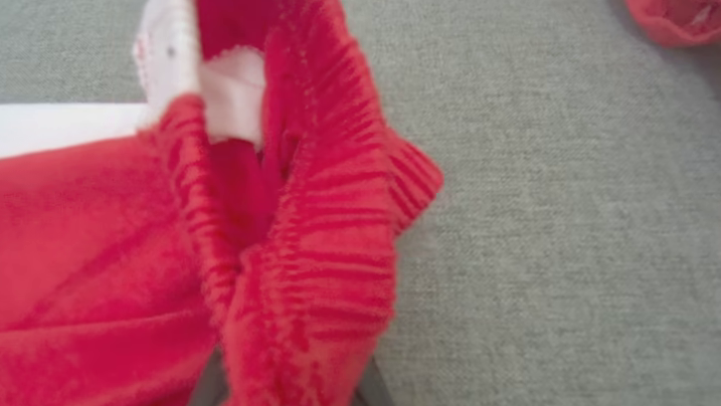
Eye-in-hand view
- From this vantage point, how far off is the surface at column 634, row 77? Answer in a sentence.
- The z-distance from the camera to the surface at column 634, row 77 is 0.155 metres.
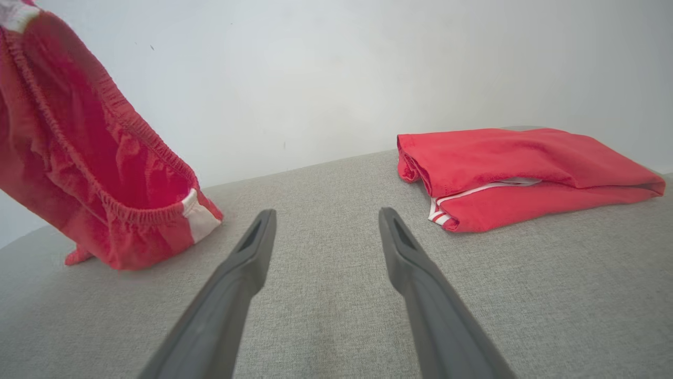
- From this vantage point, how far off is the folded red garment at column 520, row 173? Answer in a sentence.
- The z-distance from the camera to the folded red garment at column 520, row 173 is 0.234 metres.
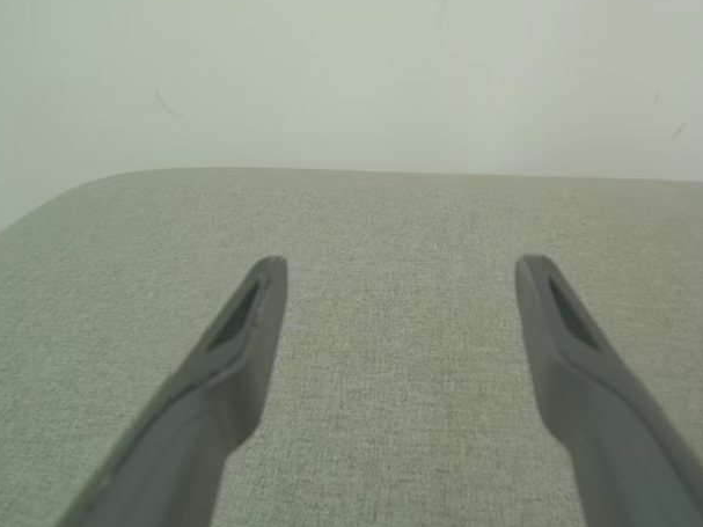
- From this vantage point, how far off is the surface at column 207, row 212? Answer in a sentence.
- The z-distance from the camera to the surface at column 207, row 212 is 0.432 metres.
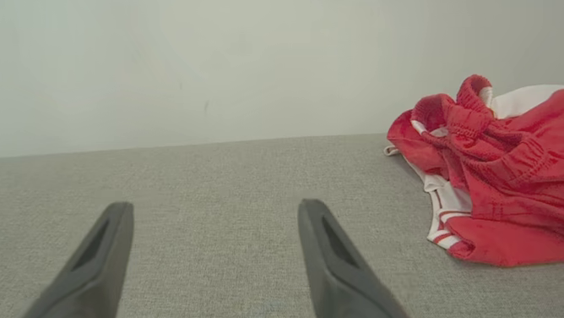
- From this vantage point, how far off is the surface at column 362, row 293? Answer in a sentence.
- The z-distance from the camera to the surface at column 362, row 293 is 0.080 metres.
